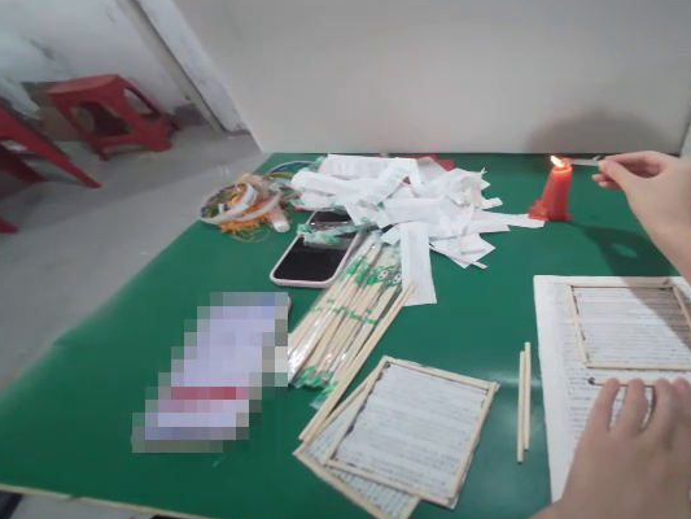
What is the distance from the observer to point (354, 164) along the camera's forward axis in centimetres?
56.4

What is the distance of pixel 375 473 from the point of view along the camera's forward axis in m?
0.332

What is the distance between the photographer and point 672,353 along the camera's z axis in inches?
12.25

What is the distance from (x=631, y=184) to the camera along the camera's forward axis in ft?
1.021

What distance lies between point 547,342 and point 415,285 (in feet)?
0.516

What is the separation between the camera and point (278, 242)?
0.572 m

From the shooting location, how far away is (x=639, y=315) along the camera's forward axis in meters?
0.343

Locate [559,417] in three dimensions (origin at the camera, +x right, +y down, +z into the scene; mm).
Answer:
(164, 165, 312)

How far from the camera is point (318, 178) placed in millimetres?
548

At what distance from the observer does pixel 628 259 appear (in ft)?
1.324

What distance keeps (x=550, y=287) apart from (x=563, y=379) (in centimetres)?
11.5

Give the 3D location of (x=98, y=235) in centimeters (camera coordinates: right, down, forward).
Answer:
(-97.6, -15.9, 208.9)

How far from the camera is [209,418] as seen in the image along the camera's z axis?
0.403 meters

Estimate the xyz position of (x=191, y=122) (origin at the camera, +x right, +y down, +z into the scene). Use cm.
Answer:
(-98.5, -121.8, 297.9)
